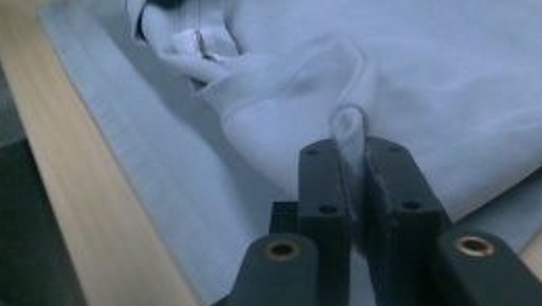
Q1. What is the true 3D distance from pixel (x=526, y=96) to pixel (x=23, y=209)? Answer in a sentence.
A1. The distance from pixel (x=526, y=96) to pixel (x=23, y=209) is 343 mm.

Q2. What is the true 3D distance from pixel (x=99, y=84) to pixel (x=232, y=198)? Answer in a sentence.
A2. The distance from pixel (x=99, y=84) to pixel (x=232, y=198) is 137 mm.

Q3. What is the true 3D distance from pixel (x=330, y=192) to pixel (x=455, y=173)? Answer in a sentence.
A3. The distance from pixel (x=330, y=192) to pixel (x=455, y=173) is 92 mm.

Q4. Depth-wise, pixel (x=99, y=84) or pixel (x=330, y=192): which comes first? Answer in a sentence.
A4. Depth-wise, of pixel (x=99, y=84) and pixel (x=330, y=192), the nearer is pixel (x=330, y=192).

